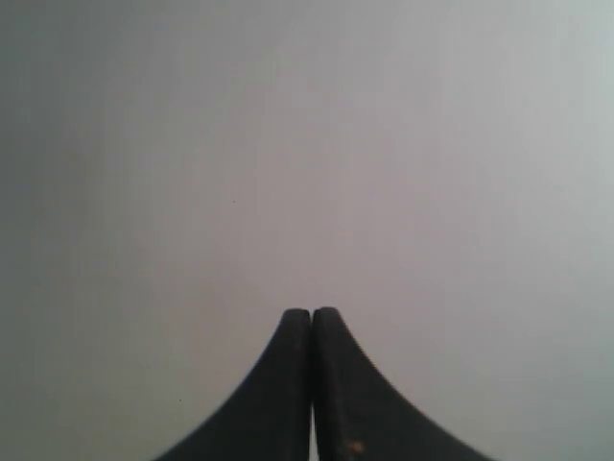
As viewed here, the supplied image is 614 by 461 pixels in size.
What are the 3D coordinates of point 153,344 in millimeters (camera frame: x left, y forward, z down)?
(255, 800, 221)

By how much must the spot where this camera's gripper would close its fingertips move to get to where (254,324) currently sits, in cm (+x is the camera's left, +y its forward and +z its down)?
(8.6, 66.4, 15.1)

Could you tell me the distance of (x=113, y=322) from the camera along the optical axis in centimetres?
79.8

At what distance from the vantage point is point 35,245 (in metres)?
0.78

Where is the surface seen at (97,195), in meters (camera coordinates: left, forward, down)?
(0.334, 0.765, -0.028)

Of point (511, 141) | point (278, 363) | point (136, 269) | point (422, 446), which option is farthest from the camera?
point (136, 269)

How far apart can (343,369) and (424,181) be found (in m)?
0.67

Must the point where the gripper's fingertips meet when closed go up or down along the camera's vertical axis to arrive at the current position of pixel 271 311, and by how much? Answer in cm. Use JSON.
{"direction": "down", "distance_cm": 12.9}

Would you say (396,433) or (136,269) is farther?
(136,269)

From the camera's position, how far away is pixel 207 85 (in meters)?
0.73

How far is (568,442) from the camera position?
30.30 inches

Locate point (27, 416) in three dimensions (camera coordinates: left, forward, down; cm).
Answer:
(48.0, 82.3, 35.1)

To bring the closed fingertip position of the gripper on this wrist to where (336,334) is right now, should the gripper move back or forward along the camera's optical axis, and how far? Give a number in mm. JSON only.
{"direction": "back", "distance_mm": 18}

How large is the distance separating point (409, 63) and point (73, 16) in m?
0.51

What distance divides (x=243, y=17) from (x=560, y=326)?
0.68 m

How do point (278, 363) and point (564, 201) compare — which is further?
point (564, 201)

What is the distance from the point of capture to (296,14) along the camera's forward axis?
2.317ft

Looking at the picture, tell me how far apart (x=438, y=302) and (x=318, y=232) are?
0.22m

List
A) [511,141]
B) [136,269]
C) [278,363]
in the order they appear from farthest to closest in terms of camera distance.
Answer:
[136,269] → [511,141] → [278,363]

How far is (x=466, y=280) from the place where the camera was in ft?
2.46

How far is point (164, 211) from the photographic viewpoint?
30.11 inches

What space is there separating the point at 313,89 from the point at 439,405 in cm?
54.5

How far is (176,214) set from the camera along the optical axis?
765 mm

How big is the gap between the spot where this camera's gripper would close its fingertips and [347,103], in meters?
0.64

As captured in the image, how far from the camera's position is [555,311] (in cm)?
74.9

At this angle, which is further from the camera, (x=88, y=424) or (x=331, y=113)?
(x=88, y=424)

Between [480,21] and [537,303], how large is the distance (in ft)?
1.44
